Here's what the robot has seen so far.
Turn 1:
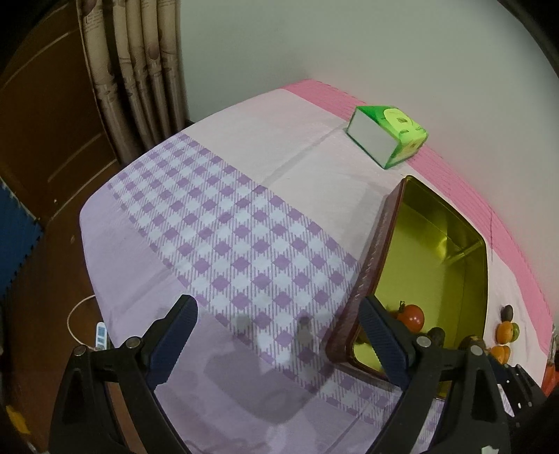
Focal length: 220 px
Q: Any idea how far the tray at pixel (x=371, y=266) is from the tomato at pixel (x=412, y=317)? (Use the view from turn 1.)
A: 2.8 inches
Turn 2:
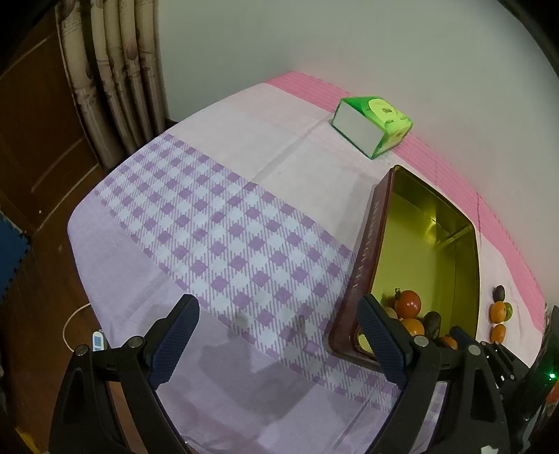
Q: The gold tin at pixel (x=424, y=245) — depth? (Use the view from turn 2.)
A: 9.9 inches
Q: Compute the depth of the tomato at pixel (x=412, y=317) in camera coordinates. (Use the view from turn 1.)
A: 6.8 inches
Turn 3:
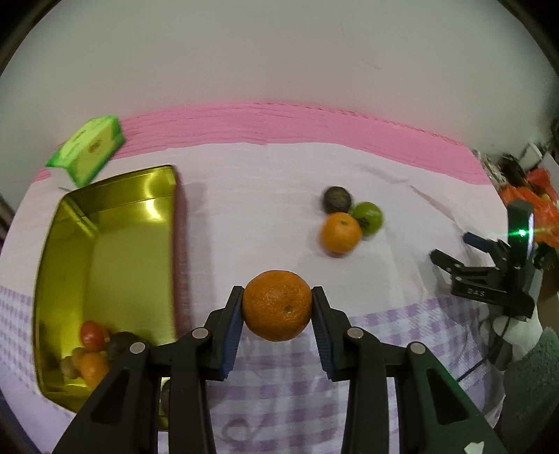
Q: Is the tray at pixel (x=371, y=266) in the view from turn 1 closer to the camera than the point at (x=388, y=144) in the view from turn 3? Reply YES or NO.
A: YES
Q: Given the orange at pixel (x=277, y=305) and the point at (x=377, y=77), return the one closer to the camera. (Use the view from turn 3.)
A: The orange at pixel (x=277, y=305)
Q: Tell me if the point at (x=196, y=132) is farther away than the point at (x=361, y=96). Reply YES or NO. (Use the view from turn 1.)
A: NO
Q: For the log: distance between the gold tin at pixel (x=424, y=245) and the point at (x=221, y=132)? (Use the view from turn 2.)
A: 13.0 inches
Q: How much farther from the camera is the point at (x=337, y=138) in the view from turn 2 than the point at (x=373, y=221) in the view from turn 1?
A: 2.7 inches
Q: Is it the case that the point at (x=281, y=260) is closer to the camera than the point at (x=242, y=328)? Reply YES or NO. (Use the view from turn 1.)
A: NO
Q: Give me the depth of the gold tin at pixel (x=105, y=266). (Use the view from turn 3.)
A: 7.0 inches
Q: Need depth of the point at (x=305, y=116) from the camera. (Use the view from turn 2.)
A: 13.1 inches
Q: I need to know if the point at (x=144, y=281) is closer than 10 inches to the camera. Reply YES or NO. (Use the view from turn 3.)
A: YES
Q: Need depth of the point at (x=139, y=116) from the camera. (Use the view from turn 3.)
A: 13.3 inches
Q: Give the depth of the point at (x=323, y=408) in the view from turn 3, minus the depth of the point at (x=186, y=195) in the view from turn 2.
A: -3.4 inches
